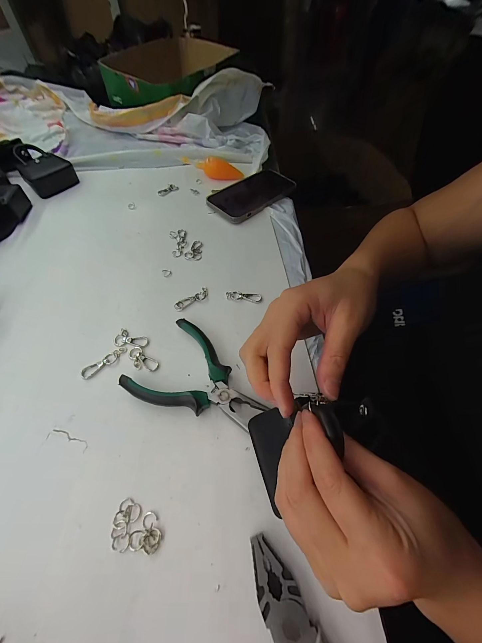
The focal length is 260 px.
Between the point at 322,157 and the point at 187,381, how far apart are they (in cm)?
109.7

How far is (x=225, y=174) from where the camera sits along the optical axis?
500mm

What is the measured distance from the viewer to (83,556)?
0.20 metres

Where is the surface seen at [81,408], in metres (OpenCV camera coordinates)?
(-0.161, 0.088, 0.265)

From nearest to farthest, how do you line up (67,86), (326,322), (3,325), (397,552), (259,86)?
(397,552), (326,322), (3,325), (259,86), (67,86)

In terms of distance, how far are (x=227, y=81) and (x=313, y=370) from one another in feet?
2.07

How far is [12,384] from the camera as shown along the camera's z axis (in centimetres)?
27.6

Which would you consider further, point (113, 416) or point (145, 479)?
point (113, 416)

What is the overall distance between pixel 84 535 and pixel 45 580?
0.109ft

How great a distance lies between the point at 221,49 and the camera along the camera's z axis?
688 millimetres

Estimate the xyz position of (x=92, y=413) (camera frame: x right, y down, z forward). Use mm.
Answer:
(-149, 92, 263)

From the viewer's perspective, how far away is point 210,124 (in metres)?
0.57

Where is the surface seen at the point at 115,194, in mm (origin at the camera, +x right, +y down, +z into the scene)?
(-230, -233, 481)

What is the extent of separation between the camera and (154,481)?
0.23m

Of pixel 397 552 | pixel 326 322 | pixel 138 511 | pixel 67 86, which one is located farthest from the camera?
pixel 67 86

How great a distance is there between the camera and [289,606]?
18.0 centimetres

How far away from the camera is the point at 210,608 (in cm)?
18.8

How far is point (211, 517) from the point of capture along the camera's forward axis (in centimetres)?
21.7

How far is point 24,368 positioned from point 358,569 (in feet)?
1.12

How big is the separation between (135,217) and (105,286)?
0.525ft

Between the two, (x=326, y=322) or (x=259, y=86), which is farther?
(x=259, y=86)

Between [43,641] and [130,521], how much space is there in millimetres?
78

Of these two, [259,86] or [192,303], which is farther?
[259,86]
